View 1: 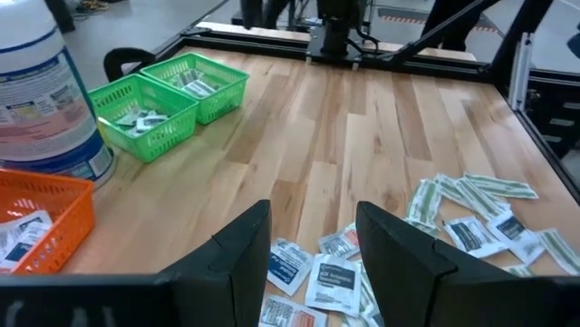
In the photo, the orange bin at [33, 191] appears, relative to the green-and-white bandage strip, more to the left.
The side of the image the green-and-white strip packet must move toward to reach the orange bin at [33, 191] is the left.
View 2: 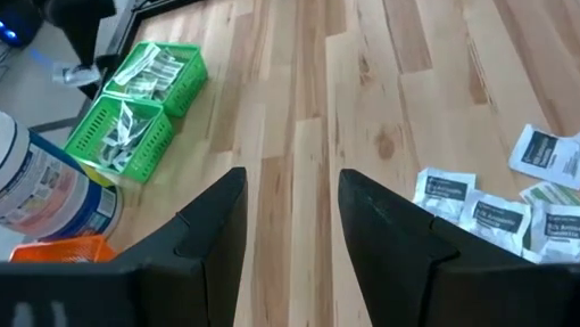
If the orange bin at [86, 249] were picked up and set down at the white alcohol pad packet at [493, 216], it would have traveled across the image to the right.
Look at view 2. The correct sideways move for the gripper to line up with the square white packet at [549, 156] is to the right.
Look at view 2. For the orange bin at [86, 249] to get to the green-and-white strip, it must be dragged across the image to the right.
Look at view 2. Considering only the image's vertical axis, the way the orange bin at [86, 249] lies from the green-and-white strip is down.
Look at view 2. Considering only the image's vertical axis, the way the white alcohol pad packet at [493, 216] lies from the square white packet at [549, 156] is down.
